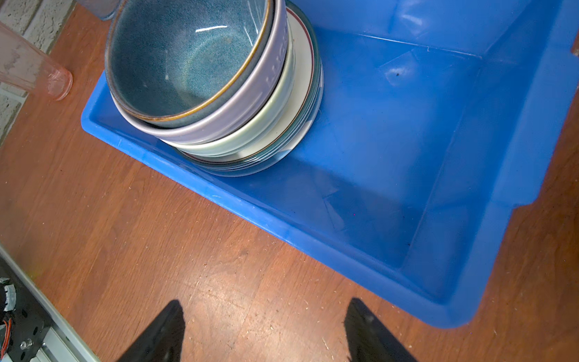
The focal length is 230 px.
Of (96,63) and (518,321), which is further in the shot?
(96,63)

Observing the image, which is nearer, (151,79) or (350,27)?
(151,79)

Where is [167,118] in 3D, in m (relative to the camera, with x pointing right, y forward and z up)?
(-0.082, 0.148, 0.039)

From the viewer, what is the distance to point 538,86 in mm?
153

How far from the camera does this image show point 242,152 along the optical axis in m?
0.235

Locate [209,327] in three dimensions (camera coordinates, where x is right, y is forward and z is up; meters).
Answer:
(-0.093, 0.259, -0.156)

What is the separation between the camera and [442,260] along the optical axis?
16.8 centimetres

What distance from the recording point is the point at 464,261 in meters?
0.143

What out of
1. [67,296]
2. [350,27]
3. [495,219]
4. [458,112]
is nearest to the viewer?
[495,219]

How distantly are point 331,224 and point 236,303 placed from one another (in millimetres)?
133

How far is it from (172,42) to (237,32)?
6.5cm

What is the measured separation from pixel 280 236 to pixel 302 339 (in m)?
0.137

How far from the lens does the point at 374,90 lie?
0.266 meters

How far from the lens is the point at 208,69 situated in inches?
8.60

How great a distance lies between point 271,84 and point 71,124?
423 mm

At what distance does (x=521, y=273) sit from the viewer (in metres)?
0.219

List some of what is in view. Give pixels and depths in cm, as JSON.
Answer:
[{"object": "lilac bowl", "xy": [261, 94], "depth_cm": 16.5}, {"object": "pale green bowl", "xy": [269, 127], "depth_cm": 20.2}, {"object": "dark blue bowl", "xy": [182, 47], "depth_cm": 22.0}]

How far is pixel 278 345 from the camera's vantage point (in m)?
0.242
